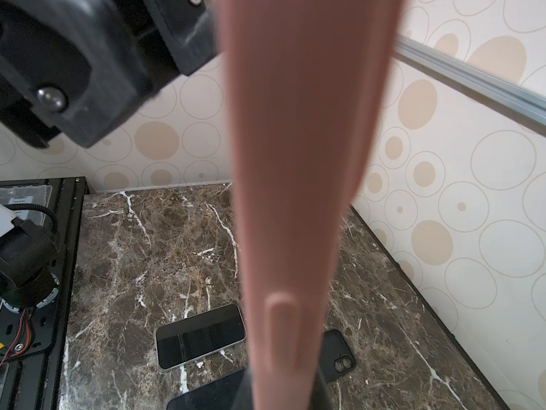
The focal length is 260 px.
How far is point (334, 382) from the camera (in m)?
0.454
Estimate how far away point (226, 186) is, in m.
0.754
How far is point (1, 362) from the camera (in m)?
0.361
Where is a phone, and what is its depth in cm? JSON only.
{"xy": [203, 334], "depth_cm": 45.6}
